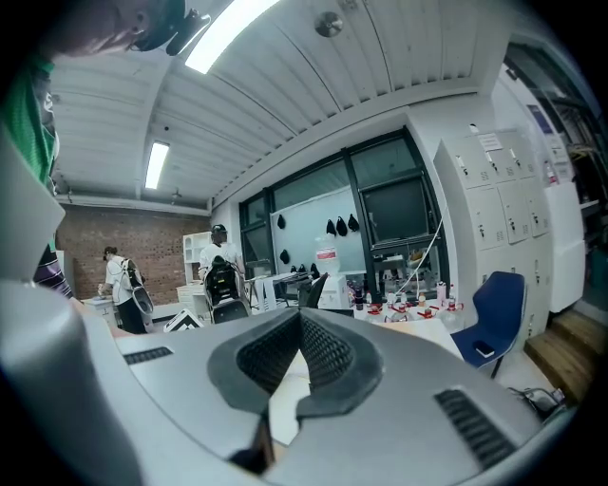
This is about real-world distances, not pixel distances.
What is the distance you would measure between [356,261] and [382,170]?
4.508 feet

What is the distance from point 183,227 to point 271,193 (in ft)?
8.354

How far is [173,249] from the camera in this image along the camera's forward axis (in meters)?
2.873

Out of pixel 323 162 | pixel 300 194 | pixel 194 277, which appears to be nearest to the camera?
pixel 323 162

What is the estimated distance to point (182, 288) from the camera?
8.222 feet

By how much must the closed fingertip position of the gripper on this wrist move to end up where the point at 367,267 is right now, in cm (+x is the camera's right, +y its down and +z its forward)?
(85.6, 31.0, 164.4)

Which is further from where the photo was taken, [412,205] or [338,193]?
[338,193]

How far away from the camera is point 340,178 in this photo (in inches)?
83.71

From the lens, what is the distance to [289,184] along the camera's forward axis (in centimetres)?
270.9

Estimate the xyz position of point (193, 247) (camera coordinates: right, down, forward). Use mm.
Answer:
(-2580, 191, 2945)

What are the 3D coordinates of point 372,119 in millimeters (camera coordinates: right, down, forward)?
(932, -1579, 1440)

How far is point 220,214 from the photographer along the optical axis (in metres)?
3.485

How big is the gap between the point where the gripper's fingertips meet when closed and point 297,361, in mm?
535

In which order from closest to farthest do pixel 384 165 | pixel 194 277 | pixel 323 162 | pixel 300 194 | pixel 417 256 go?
pixel 417 256
pixel 384 165
pixel 323 162
pixel 300 194
pixel 194 277

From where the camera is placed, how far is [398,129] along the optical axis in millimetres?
1531

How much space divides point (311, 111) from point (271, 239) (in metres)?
2.268

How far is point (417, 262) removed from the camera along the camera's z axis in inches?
59.39

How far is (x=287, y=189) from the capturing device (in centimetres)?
273.8

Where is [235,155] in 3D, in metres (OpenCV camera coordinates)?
(-1.166, -1.476, 2.175)

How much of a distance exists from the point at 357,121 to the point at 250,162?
6.471ft

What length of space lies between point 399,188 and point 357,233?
84.6 centimetres

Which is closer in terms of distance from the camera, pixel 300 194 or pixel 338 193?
pixel 338 193

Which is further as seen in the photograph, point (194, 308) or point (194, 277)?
point (194, 277)

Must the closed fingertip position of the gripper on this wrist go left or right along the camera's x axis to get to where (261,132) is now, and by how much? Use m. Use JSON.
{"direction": "left", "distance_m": 0.587}

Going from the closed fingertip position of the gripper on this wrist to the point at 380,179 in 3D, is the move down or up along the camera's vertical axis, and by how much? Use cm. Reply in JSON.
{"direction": "up", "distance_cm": 83.6}

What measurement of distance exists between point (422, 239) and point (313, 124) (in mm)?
2159

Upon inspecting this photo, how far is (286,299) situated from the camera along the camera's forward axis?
215.0 cm
